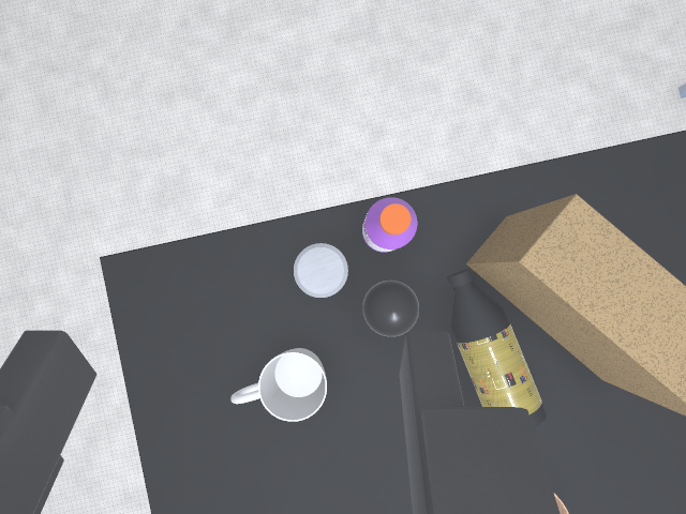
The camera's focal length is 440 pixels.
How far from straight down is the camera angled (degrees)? roughly 2 degrees
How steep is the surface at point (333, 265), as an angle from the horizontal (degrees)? roughly 0 degrees
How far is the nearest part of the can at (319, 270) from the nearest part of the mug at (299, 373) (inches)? roughly 3 inches
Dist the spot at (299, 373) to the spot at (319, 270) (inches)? roughly 7 inches
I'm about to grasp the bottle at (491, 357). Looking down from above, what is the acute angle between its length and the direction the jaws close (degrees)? roughly 68 degrees
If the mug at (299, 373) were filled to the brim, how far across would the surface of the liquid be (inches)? roughly 3 inches
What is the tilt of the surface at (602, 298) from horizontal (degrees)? roughly 0 degrees
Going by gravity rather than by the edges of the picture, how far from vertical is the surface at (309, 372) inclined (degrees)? roughly 90 degrees
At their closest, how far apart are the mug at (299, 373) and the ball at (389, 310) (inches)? roughly 3 inches
